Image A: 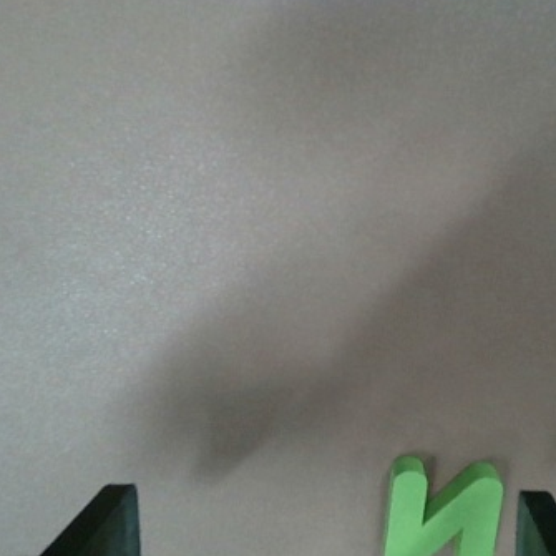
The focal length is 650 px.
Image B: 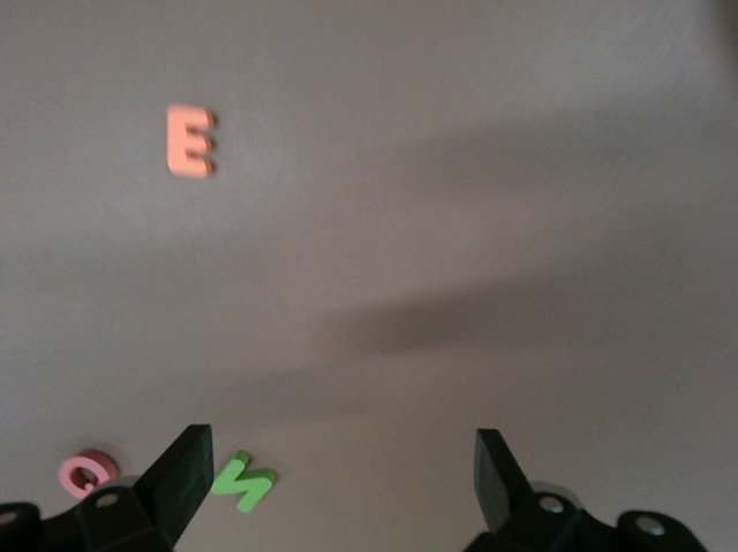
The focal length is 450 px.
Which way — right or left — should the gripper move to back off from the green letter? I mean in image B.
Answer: right
